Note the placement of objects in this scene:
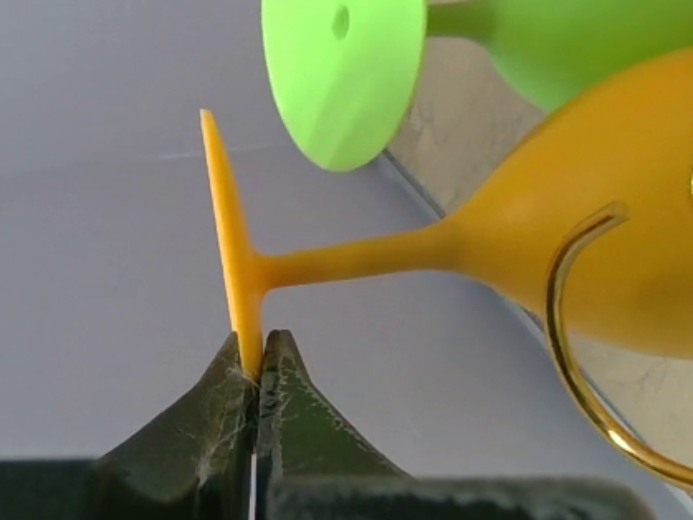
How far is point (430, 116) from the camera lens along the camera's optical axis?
0.60 meters

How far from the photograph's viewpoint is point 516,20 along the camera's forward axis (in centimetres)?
18.5

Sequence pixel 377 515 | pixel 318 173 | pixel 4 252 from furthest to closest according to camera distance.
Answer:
pixel 318 173
pixel 4 252
pixel 377 515

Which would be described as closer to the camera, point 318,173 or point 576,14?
point 576,14

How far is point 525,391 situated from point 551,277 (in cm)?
44.0

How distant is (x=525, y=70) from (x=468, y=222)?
7.6 cm

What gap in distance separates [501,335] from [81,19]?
1.504ft

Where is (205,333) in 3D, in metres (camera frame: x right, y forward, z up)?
(-0.114, 0.517, -0.059)

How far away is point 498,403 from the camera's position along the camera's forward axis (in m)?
0.54

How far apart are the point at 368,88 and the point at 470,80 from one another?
1.385ft

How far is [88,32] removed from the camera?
532mm

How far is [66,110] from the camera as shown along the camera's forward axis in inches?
22.46

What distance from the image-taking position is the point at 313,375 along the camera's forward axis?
0.52m

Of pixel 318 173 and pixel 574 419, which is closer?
pixel 574 419

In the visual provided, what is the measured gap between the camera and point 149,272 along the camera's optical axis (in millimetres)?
548

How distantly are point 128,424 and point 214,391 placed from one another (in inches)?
14.82

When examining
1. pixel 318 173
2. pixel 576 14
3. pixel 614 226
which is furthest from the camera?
pixel 318 173

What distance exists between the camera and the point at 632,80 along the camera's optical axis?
145 millimetres

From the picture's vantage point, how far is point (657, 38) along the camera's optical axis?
0.612 ft

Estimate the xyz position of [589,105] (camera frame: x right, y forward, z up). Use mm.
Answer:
(54, 146, 35)

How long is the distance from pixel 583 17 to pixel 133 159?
0.55 m

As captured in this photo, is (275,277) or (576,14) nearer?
(275,277)

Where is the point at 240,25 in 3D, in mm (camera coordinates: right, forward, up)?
(-101, 602, 224)
